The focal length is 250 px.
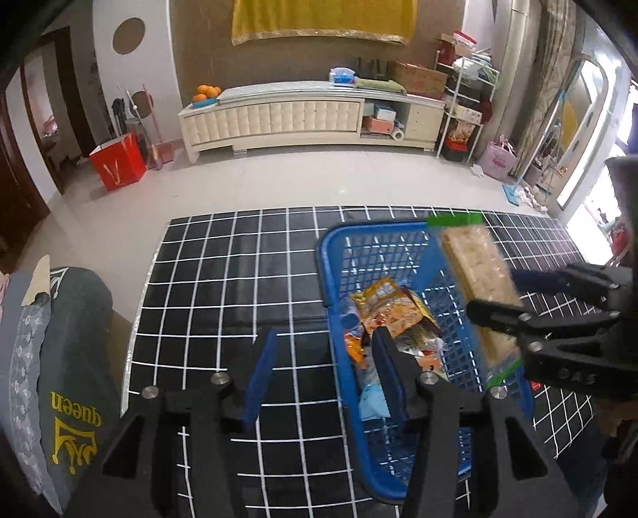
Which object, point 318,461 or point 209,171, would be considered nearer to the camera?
point 318,461

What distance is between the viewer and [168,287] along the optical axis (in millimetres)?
344

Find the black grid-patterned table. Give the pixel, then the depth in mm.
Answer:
[222,279], 359 mm

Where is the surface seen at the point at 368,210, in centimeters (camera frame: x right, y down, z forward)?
(8.8, -11.2, 46.4)

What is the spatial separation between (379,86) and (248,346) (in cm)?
154.0

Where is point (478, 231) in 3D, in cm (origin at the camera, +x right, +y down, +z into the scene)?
(12.8, -3.0, 17.0)

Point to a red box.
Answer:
(118, 162)

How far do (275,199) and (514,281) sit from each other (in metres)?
1.123

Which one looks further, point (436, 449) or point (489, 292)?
point (489, 292)

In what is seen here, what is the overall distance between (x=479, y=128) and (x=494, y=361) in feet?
6.187

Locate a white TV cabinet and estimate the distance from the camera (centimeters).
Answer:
(311, 116), 127.2 centimeters

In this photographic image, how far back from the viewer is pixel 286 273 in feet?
1.214

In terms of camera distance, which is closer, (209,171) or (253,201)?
(253,201)

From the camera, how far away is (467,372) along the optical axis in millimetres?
269

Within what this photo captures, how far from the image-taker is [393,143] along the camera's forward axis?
1480mm

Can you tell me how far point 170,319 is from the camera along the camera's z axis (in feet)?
1.026

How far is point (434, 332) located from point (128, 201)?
1.734m

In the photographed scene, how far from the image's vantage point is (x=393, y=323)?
0.250 m

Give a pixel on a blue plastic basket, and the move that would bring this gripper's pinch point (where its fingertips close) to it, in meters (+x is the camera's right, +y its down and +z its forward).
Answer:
[330, 247], offset (0.008, -0.055, 0.117)

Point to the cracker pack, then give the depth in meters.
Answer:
(479, 291), 0.143 meters

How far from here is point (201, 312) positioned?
0.324m

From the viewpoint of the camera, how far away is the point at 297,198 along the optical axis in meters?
1.162
